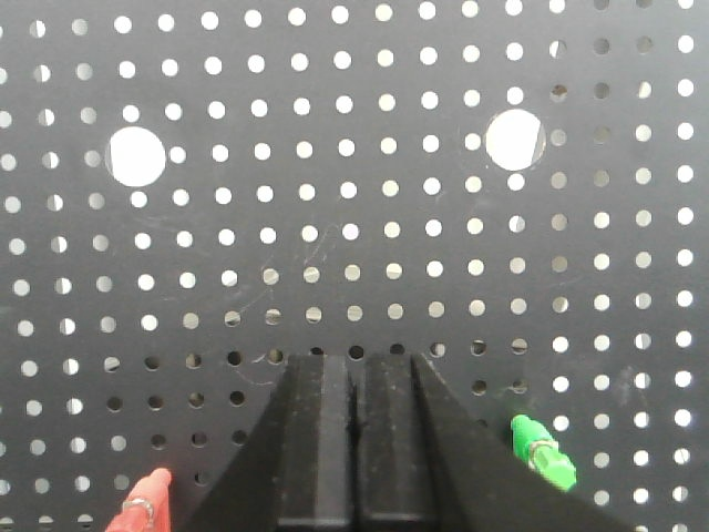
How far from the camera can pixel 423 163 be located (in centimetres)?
20.4

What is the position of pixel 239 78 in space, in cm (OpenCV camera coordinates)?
(-4.1, -6.2, 20.1)

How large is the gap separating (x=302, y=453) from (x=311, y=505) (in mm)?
11

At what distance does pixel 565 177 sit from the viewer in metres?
0.206

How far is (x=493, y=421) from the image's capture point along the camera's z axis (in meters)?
0.210

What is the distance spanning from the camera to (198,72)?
0.201 metres

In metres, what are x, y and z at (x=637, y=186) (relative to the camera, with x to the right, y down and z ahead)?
(0.105, -0.023, 0.205)

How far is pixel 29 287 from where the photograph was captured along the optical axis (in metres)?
0.204

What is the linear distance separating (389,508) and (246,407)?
0.485ft

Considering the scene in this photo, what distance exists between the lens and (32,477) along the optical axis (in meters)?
0.208

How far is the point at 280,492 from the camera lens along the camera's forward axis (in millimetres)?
72

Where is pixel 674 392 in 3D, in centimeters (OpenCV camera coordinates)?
(12.2, 5.5, 21.1)

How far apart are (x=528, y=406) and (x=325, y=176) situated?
0.116 metres

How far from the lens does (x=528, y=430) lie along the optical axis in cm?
20.2

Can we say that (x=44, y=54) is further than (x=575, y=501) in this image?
Yes

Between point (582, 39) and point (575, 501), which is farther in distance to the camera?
point (582, 39)

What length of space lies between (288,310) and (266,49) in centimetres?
9.6

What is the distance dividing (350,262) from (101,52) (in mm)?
118

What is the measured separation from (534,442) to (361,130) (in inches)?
5.00

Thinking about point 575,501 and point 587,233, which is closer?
point 575,501

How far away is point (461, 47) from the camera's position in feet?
0.661
